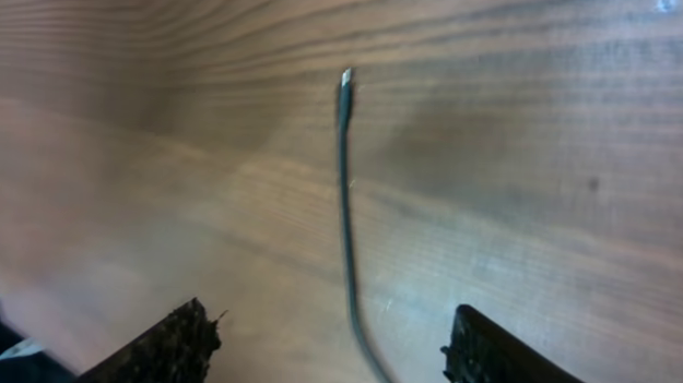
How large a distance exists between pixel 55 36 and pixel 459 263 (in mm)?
391

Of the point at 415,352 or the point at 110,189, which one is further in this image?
the point at 110,189

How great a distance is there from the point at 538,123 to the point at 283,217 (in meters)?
0.170

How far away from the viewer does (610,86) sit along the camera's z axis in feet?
0.506

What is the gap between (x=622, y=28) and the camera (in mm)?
147

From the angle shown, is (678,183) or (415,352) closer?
(678,183)

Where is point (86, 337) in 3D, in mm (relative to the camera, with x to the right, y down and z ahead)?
(-358, 206, 488)

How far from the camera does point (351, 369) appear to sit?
27.4cm

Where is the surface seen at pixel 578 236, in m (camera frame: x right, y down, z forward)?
(0.118, 0.022, 0.177)

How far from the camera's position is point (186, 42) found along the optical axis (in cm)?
24.9

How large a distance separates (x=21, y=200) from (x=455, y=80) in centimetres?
54.6

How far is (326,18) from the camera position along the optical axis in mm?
200

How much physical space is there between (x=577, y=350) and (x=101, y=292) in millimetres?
483

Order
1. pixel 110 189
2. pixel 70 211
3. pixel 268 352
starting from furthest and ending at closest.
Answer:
pixel 70 211 → pixel 110 189 → pixel 268 352

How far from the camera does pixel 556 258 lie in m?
0.184

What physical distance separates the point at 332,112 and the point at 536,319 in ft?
0.544

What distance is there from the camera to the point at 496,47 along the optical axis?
0.168 meters

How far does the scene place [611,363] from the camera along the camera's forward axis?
188mm

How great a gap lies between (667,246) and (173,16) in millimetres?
318

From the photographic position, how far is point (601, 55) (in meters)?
0.152

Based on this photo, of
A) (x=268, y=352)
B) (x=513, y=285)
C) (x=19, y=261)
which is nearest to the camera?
(x=513, y=285)

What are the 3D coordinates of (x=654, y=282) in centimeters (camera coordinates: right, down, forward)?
(14.8, 4.3, 16.9)

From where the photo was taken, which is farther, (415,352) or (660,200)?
(415,352)
